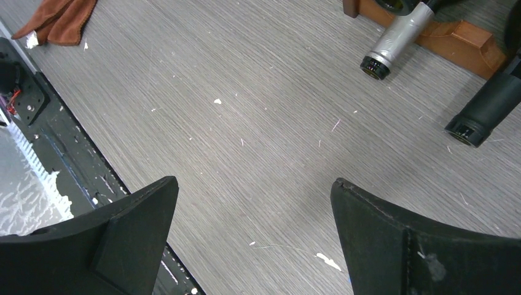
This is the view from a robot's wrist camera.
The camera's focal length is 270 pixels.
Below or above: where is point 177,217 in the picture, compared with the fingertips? Below
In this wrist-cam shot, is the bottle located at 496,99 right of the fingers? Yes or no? Yes
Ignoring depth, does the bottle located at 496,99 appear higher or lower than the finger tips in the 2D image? Higher
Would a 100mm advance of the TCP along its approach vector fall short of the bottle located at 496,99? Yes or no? No
